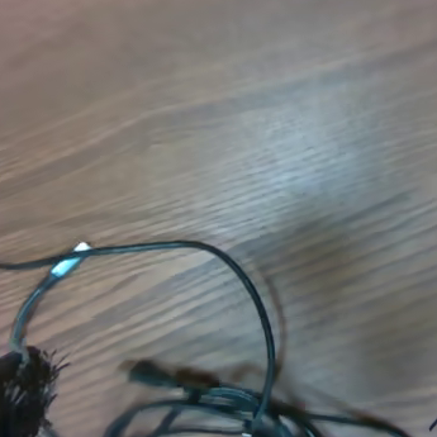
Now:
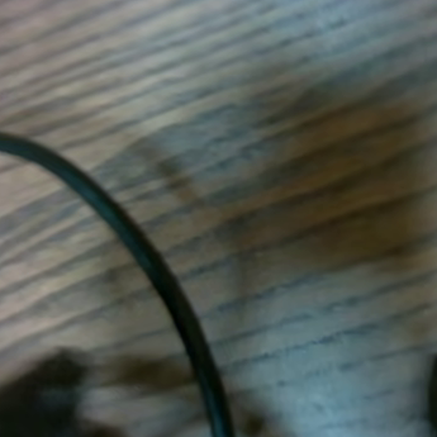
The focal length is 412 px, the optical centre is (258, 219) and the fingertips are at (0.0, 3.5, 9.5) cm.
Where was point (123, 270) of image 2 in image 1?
[226, 295]
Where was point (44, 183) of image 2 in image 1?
[199, 260]
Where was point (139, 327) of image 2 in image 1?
[231, 321]
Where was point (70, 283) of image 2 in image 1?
[203, 302]
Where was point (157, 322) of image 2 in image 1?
[240, 318]
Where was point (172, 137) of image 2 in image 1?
[251, 243]
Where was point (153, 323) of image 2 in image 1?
[238, 319]
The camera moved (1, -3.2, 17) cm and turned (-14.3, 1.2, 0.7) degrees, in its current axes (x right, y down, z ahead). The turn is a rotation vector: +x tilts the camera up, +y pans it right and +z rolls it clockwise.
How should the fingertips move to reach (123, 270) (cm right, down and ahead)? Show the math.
Same point in image 1: (226, 295)
Lens distortion: small
Corrected for the turn = (226, 295) rotated by (14.3, -1.2, -0.7) degrees = (218, 192)
Disparity in x = 218 - 123 = 95 px
Pixels from centre = 218 - 258 = -40 px
Depth = (focal length × move right - pixels from centre × move ahead) / disparity = (412 × 1 - (-40) × 17) / 95 = (412 - (-680)) / 95 = 1092 / 95 = 11.5 cm
Right of the camera = (x - centre x) × depth / focal length = (123 - 258) × 11.5 / 412 = -3.8 cm
Down from the camera = (y - centre y) × depth / focal length = (270 - 219) × 11.5 / 412 = 1.4 cm
From the fingertips = (right, down, depth) - fingertips = (-3.8, 1.4, 11.5) - (0.0, 3.5, 9.5) = (-3.8, -2.1, 2.0) cm
Would closing now pinch that exact spot? no
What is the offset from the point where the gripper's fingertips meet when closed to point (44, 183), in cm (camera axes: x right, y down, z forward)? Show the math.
Same point in image 1: (199, 260)
Lens distortion: small
Corrected for the turn = (199, 260) rotated by (14.3, -1.2, -0.7) degrees = (190, 157)
Disparity in x = 190 - 44 = 146 px
Pixels from centre = 190 - 258 = -68 px
Depth = (focal length × move right - pixels from centre × move ahead) / disparity = (412 × 1 - (-68) × 17) / 146 = (412 - (-1156)) / 146 = 1568 / 146 = 10.7 cm
Right of the camera = (x - centre x) × depth / focal length = (44 - 258) × 10.7 / 412 = -5.6 cm
Down from the camera = (y - centre y) × depth / focal length = (183 - 219) × 10.7 / 412 = -0.9 cm
From the fingertips = (right, down, depth) - fingertips = (-5.6, -0.9, 10.7) - (0.0, 3.5, 9.5) = (-5.6, -4.4, 1.2) cm
Would closing now pinch that exact spot? no
